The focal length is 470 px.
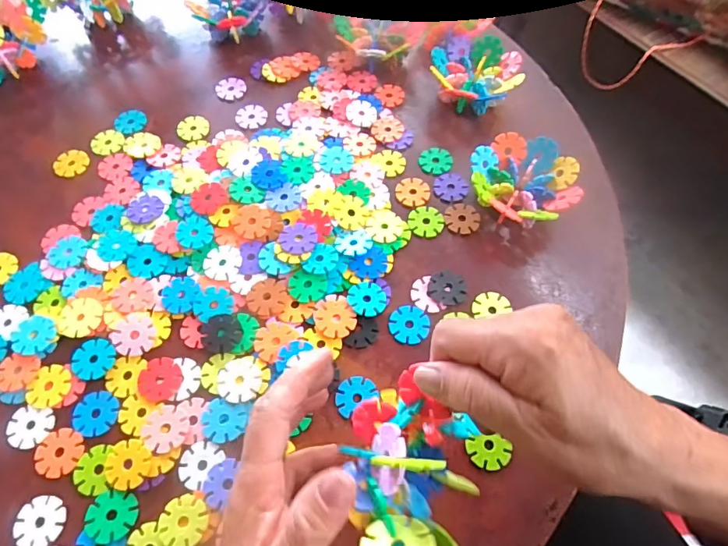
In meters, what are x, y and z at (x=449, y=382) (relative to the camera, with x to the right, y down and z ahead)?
(0.038, 0.049, 0.210)

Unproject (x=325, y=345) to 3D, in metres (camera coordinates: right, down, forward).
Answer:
(-0.030, 0.057, 0.365)

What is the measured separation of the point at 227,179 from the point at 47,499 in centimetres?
27.7

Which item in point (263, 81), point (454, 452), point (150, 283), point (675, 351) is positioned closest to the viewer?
point (454, 452)

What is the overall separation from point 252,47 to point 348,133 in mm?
177

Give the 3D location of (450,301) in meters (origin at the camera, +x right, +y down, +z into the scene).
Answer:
(0.070, 0.023, 0.379)

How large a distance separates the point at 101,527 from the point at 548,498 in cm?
29.4

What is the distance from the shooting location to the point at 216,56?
528 mm

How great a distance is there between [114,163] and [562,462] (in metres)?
0.45

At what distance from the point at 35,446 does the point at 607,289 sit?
0.45 m

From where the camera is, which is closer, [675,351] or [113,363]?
[113,363]

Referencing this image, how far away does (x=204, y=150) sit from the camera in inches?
17.69

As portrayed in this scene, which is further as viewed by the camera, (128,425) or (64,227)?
(64,227)

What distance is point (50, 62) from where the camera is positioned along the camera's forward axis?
52.1 centimetres

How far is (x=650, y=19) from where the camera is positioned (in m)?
0.85

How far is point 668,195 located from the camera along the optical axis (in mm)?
952

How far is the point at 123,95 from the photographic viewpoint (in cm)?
49.8

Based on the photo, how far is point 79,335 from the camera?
363mm

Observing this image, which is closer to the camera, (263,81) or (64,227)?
(64,227)

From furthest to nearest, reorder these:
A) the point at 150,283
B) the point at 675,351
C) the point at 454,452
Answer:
the point at 675,351 → the point at 150,283 → the point at 454,452

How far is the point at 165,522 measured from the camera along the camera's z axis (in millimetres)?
305

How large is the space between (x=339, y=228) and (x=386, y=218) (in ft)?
0.14

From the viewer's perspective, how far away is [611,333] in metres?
0.37
